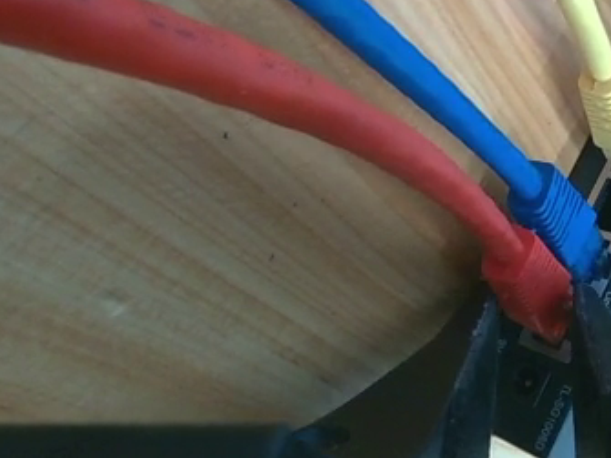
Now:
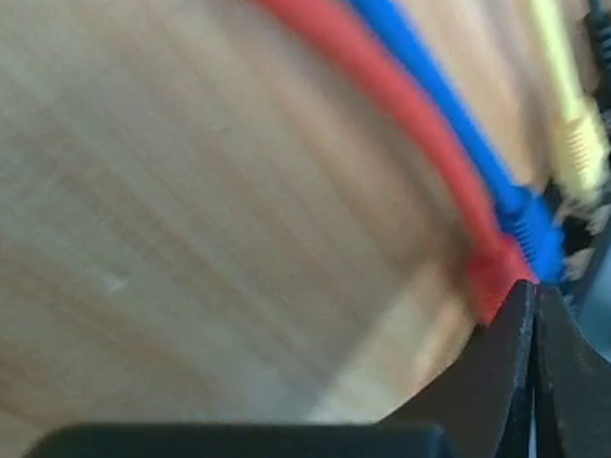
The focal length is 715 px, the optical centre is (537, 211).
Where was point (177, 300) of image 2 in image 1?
[189, 316]
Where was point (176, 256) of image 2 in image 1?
[182, 273]
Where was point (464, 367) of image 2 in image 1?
on the gripper
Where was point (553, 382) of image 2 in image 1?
on the gripper
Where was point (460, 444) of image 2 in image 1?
on the gripper
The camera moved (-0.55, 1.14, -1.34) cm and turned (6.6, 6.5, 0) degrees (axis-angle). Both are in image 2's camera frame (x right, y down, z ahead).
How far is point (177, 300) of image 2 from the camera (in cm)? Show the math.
Same point in image 1: (189, 316)
Lens distortion: small
Without the rotation = (189, 316) rotated by (-6.6, -6.5, 0) degrees = (72, 412)
Disparity in y = 412 - 300 = 112 px
Pixels from centre = 412 - 211 = 201 px
Depth = (focal length * move down - pixels from centre * move ahead) / disparity = (715 * 1.14 - 201 * (-1.34)) / 112 = (815.1 - (-269.34)) / 112 = 1084.44 / 112 = 9.7 cm
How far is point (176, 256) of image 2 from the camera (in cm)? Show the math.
Same point in image 1: (182, 273)
Lens distortion: small
Without the rotation = (182, 273) rotated by (-6.6, -6.5, 0) degrees = (67, 364)
Disparity in x = 67 - 176 = -109 px
Pixels from centre = 67 - 537 = -470 px
Depth = (focal length * move right - pixels from centre * move ahead) / disparity = (715 * (-0.55) - (-470) * (-1.34)) / (-109) = (-393.25 - 629.8) / (-109) = -1023.05 / (-109) = 9.4 cm
